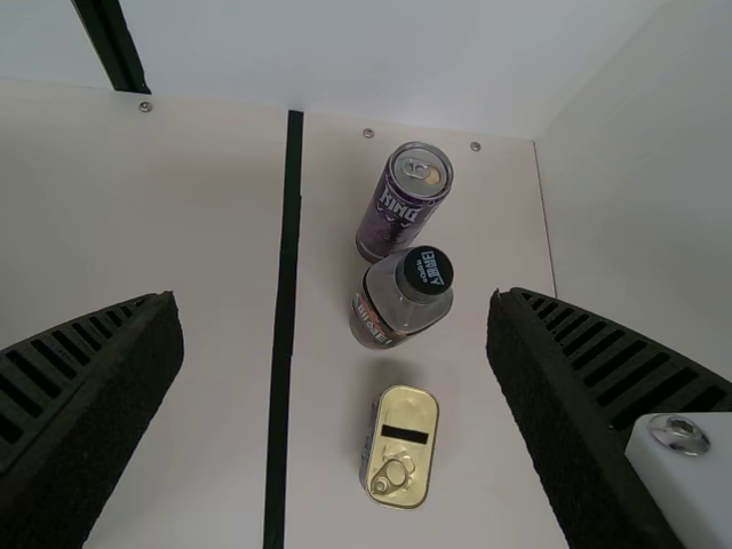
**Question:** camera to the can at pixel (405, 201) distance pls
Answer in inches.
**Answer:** 14.4 in

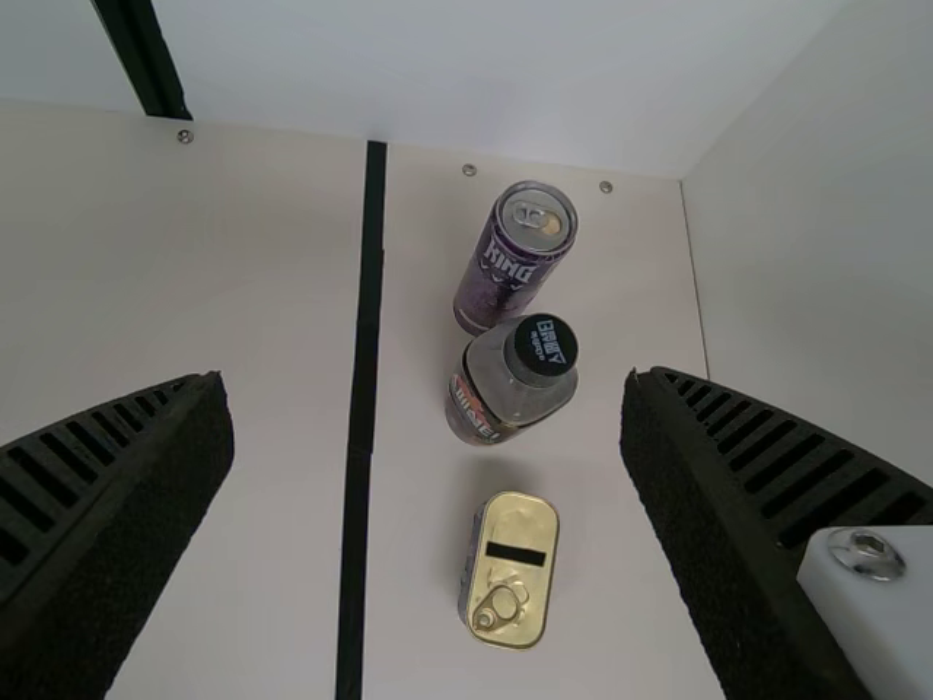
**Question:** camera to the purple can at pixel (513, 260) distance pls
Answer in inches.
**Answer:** 14.6 in

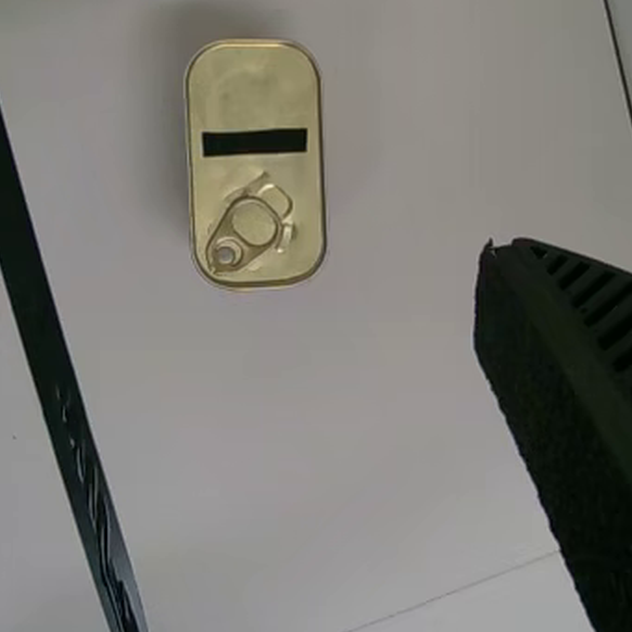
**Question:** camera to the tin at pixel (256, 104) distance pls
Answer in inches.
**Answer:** 11.7 in

